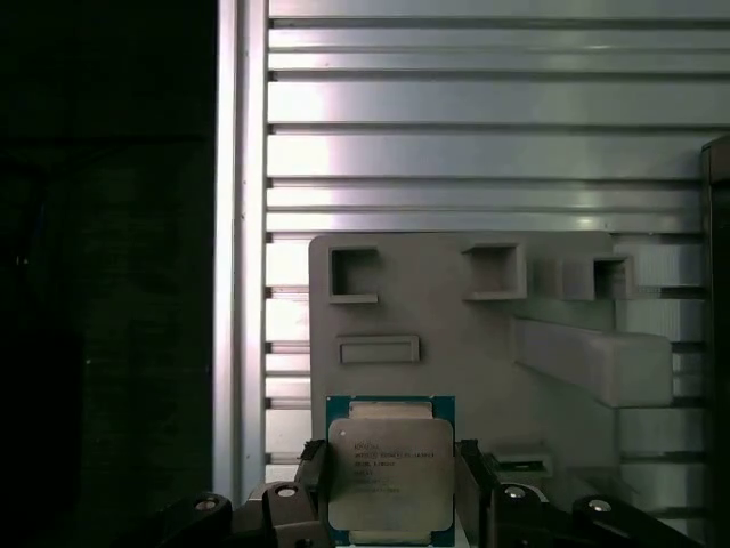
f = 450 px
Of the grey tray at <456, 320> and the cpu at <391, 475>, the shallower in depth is the cpu.
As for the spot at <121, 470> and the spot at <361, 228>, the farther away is the spot at <121, 470>.
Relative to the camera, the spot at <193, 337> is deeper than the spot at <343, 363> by 831 mm.
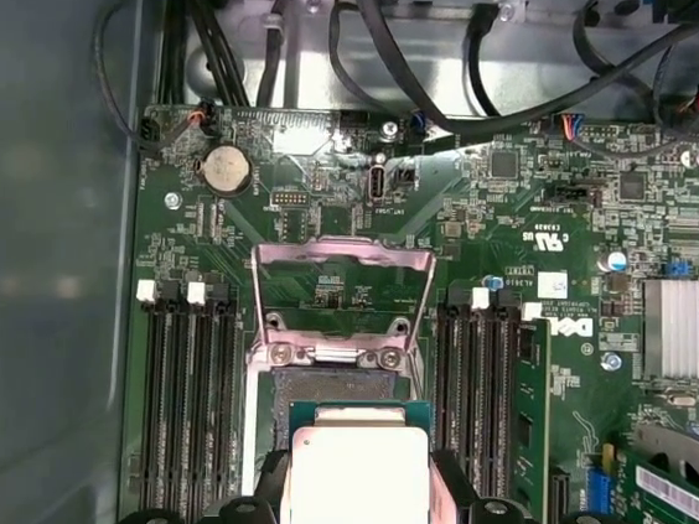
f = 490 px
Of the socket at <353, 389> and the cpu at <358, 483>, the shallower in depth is the cpu.
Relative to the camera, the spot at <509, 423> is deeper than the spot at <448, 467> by 74 mm.
